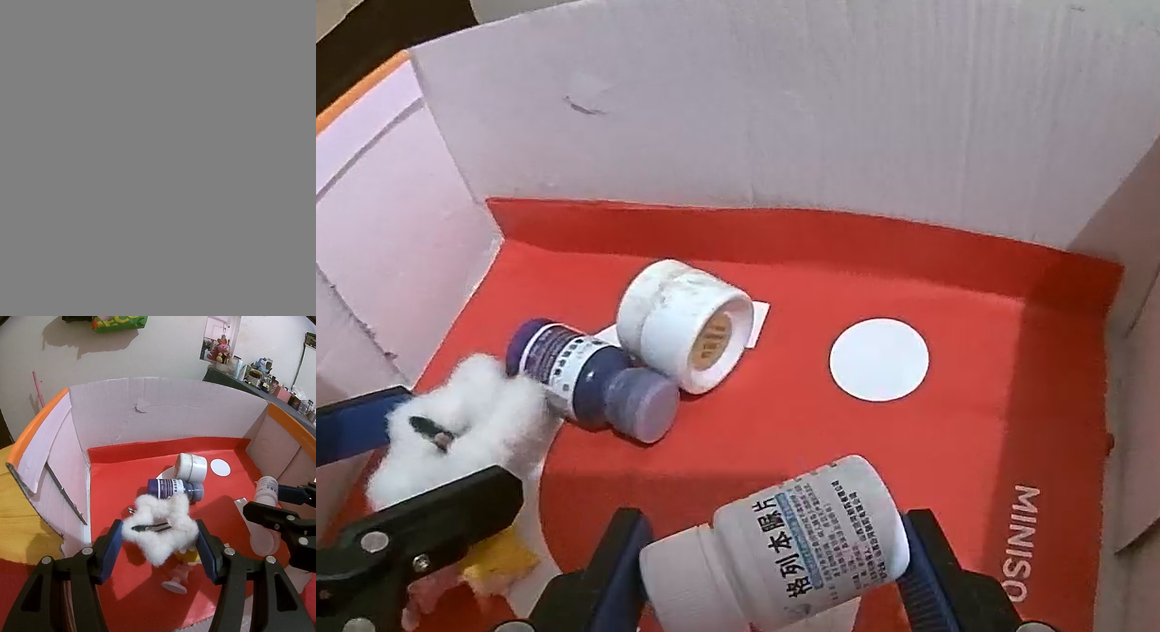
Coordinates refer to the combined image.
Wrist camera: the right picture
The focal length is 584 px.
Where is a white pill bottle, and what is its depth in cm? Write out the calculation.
Location: (775, 556)
Endpoints: (651, 609), (897, 509)
Size in the image = sqrt((897 - 651)**2 + (609 - 509)**2) = 266 px
Physical size ~ 4.7 cm
Distance from the camera = focal length * physical size / size in the image = 584 * 4.7 / 266 = 10.3 cm
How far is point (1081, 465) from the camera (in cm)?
15.0
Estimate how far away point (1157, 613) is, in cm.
10.6
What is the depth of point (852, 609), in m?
0.137
